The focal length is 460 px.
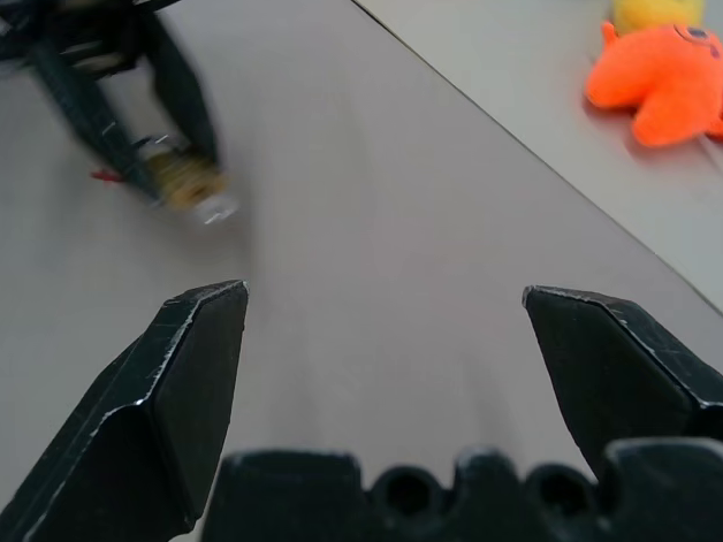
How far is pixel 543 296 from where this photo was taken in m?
0.10

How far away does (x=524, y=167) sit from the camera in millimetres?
284

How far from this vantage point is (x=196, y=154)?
18.2 centimetres

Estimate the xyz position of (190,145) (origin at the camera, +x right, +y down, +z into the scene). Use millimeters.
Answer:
(-69, -51, 184)

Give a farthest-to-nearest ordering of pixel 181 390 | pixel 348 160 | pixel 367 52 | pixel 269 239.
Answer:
pixel 367 52, pixel 348 160, pixel 269 239, pixel 181 390

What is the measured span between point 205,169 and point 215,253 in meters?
0.04

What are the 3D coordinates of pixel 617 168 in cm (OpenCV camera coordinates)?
(16.6, -6.6, 29.7)

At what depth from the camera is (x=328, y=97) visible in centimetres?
28.3

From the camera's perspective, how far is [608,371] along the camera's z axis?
0.07m

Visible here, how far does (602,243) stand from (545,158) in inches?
2.59

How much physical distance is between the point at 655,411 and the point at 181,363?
0.07 m

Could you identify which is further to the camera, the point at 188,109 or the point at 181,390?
the point at 188,109

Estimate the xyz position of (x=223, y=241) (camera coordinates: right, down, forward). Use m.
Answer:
(-0.065, -0.014, 0.216)

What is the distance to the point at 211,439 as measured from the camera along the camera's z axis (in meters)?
0.07

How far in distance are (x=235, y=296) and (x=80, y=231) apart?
15.0 cm

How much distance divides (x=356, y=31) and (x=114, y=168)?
228mm

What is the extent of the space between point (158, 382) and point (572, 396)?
7.1cm

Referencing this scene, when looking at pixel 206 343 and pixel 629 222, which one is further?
pixel 629 222

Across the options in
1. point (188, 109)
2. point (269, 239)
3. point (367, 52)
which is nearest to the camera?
point (188, 109)

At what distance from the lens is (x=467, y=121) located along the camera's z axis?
29.8 centimetres

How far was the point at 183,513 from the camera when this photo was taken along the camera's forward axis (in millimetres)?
67

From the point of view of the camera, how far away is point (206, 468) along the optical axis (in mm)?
71

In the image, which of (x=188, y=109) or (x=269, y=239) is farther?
(x=269, y=239)
